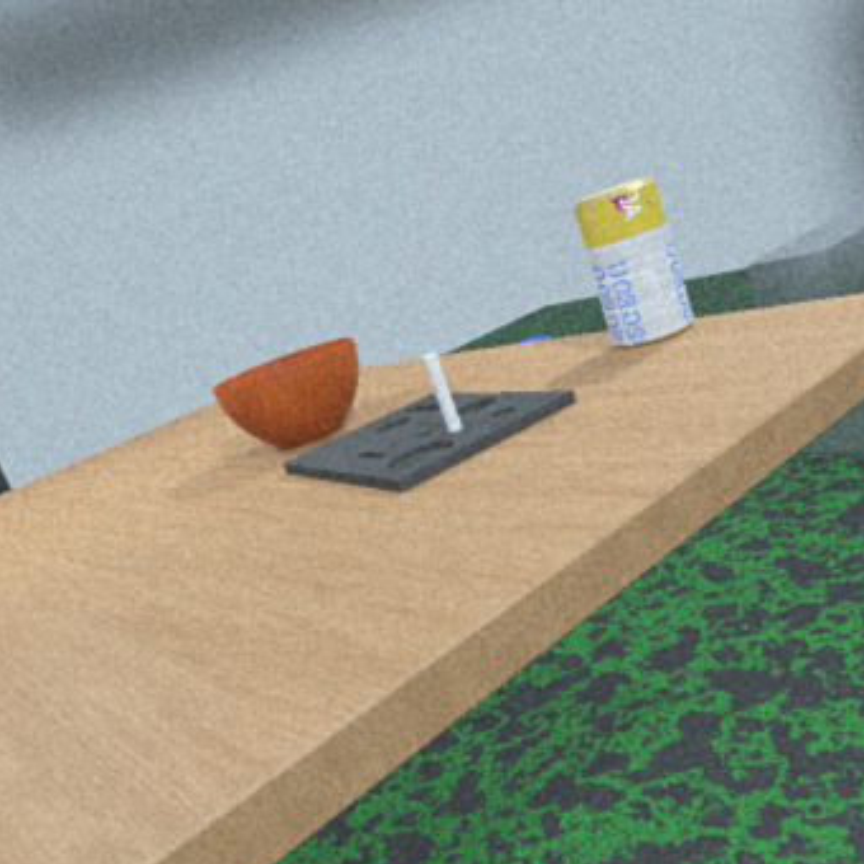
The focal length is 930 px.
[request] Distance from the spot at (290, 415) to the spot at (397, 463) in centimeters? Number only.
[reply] 18.8
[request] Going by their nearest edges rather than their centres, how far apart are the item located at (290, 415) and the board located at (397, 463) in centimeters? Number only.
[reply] 4.6
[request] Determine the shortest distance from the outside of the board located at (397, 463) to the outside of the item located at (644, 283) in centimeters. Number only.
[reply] 11.1
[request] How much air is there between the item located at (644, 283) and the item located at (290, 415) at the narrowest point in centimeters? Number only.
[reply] 21.6
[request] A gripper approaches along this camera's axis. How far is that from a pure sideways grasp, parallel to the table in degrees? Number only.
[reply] 13
